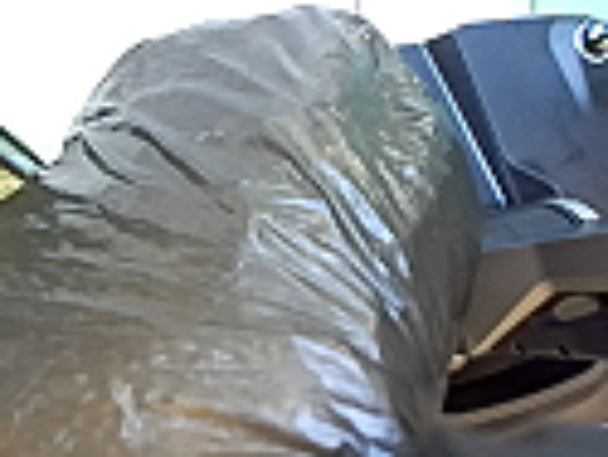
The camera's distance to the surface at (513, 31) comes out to 0.568 meters.
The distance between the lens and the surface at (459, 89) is 0.558 meters.
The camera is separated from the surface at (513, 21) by 0.569 meters.
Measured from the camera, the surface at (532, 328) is 0.292 meters away.
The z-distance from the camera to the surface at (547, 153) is 0.528 meters.
